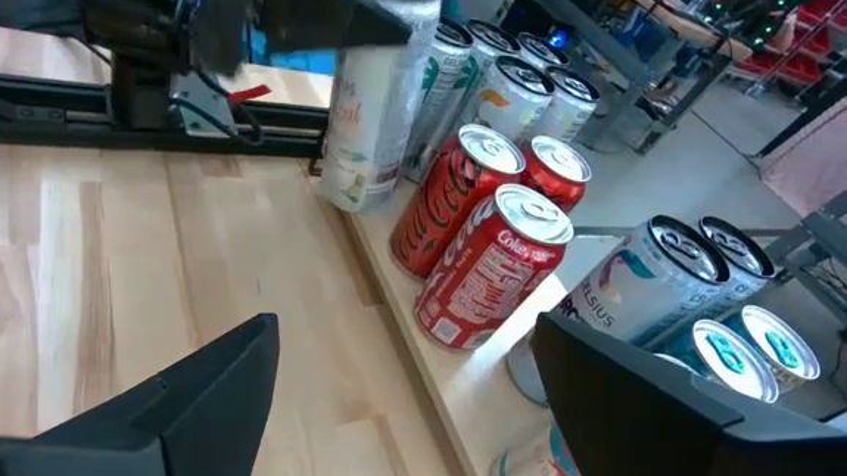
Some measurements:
**After mirroring the image left-to-right, which would appear higher, the red cola can @ column 504, row 252 or the tall can @ column 377, row 83?**
the tall can

**Scanning the camera image from right to left, does the red cola can @ column 504, row 252 show up earlier than the gripper?**
yes

